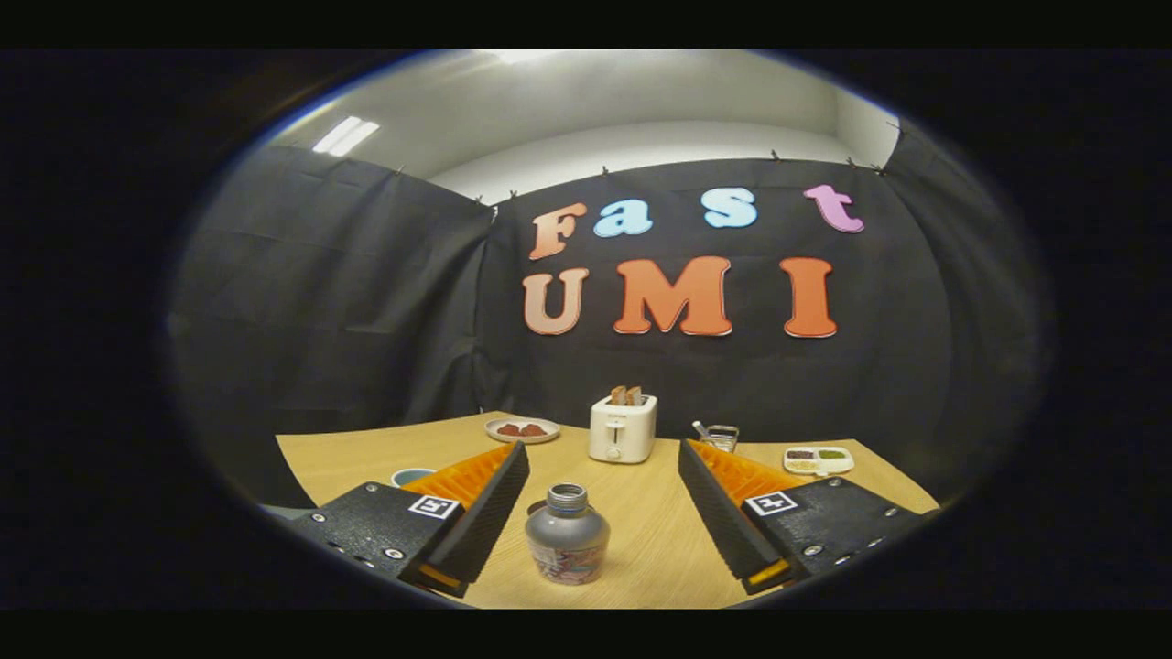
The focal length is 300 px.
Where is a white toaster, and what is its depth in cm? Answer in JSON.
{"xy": [623, 428], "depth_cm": 57.7}
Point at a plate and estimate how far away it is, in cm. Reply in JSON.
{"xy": [522, 429], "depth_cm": 80.4}
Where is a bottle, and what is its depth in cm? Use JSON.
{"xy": [567, 535], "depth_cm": 16.2}
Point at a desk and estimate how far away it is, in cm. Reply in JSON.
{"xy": [655, 535], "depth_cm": 30.6}
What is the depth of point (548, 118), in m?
1.184
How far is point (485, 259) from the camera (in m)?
1.202
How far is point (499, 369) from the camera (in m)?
1.154
